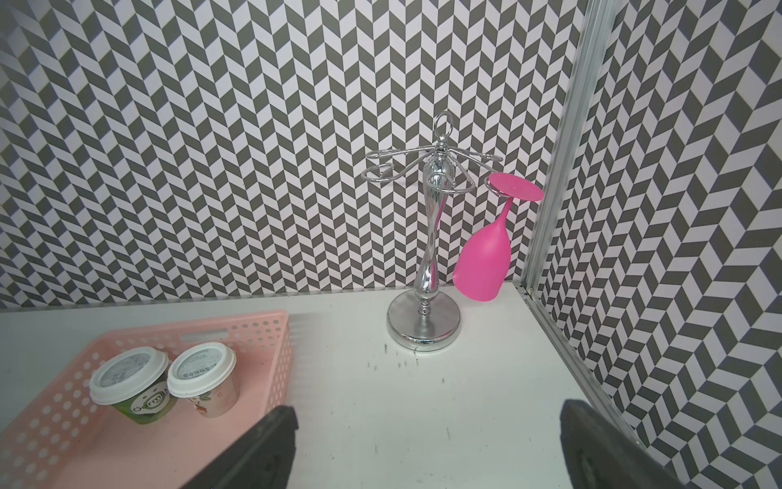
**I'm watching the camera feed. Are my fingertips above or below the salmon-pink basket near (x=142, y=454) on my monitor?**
above

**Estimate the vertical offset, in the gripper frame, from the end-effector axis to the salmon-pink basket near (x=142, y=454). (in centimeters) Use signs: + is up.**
-26.6

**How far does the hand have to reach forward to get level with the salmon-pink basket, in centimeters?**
13.5

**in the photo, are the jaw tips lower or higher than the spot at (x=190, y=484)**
higher

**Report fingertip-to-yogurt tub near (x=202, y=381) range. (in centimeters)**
37.1

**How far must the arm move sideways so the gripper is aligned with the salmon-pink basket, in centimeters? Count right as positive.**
-33.5

